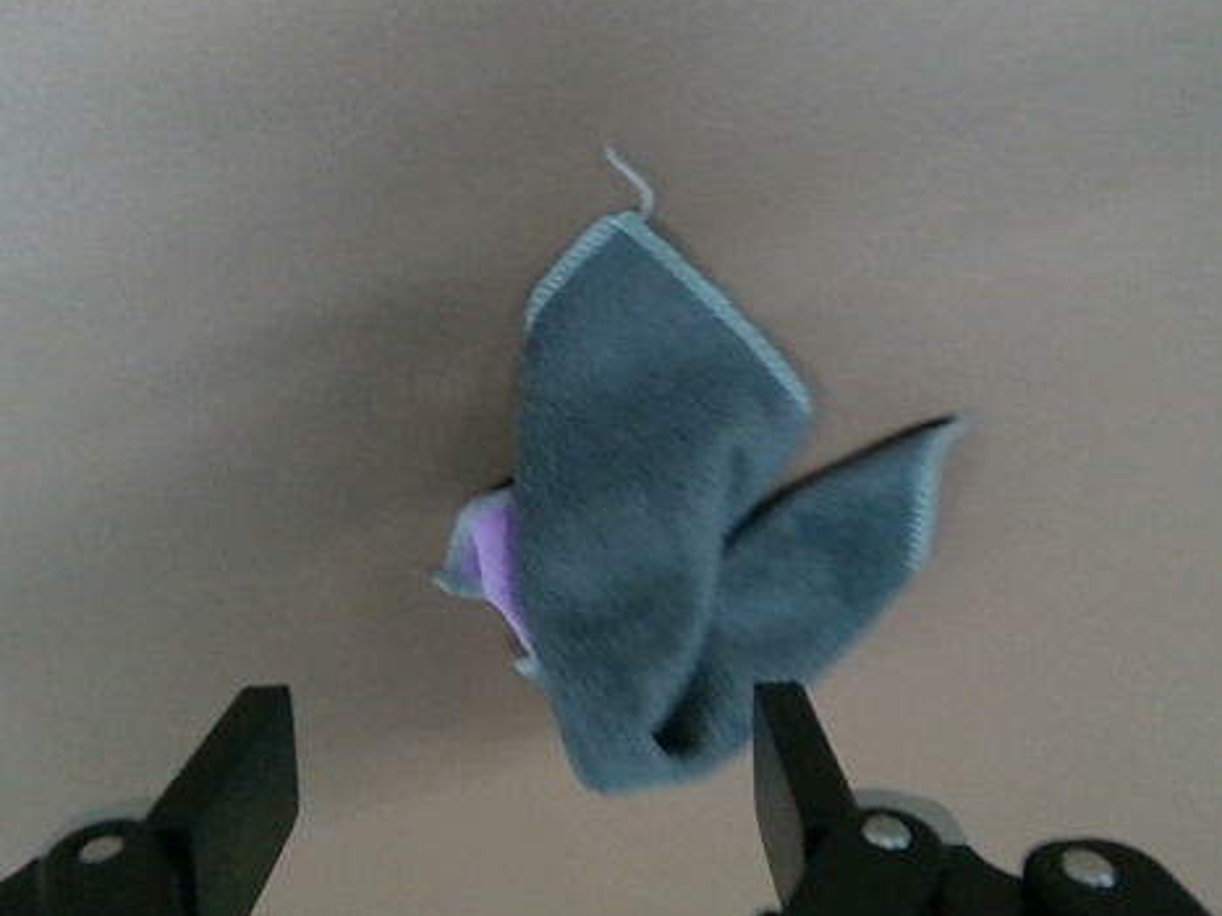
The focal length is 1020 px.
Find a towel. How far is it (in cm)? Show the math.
Pixel: (658, 582)
Endpoints: (550, 699), (776, 352)
Apparent span = sqrt((776 - 550)^2 + (699 - 352)^2) = 414 px
Physical span: about 12.8 cm
Distance from the camera = focal length * physical span / apparent span = 1020 * 12.8 / 414 = 31.5 cm
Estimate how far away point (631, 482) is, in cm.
31.2
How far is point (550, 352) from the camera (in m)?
0.31
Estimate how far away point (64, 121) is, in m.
0.29
